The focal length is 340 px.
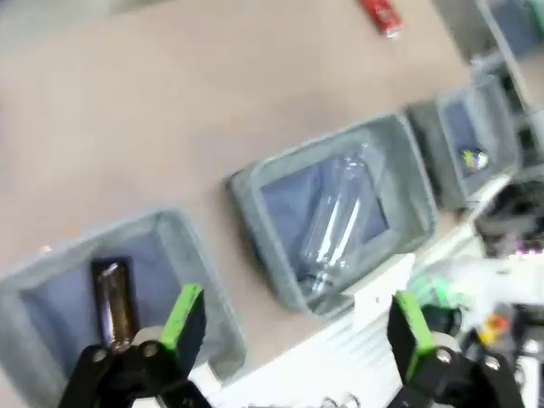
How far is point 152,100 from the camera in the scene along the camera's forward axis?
1.487 feet

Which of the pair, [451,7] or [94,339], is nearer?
[94,339]

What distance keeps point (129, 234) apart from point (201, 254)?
0.331 feet

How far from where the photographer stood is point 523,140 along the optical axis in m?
1.824

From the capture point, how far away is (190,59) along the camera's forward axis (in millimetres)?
481

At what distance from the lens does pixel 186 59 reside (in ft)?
1.569

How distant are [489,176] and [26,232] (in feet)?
2.992

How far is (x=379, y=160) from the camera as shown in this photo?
22.09 inches

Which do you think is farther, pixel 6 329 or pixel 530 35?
pixel 530 35

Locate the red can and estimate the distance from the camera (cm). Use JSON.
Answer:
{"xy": [380, 7], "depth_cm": 60.6}

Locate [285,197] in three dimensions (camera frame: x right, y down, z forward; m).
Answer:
(0.020, -0.010, 0.506)

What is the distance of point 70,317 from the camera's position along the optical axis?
37.2 cm

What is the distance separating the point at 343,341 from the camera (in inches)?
26.80

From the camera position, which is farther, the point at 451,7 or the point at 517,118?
the point at 451,7

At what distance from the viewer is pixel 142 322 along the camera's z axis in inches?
16.09

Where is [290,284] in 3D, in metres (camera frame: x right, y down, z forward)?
(0.022, 0.098, 0.407)

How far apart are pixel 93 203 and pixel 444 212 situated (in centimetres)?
63.9

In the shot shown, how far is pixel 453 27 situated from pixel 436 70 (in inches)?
81.08
